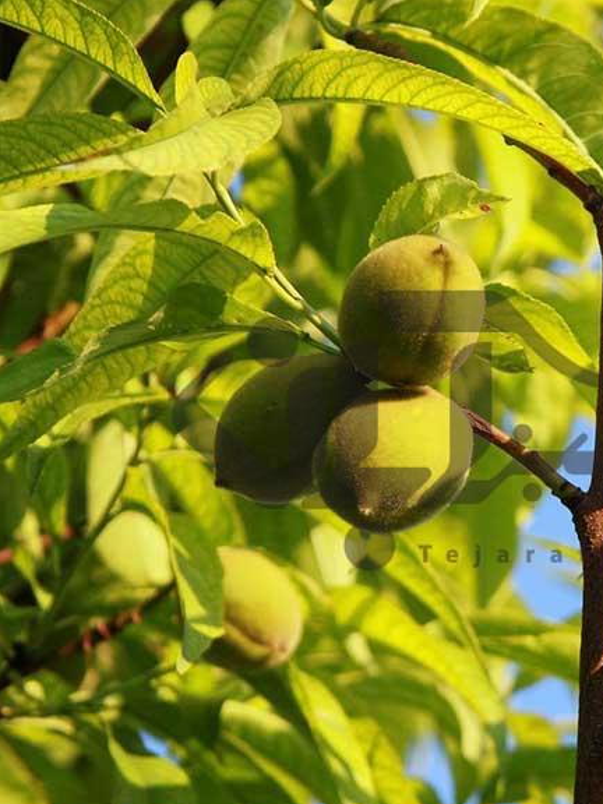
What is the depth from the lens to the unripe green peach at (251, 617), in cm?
216.4
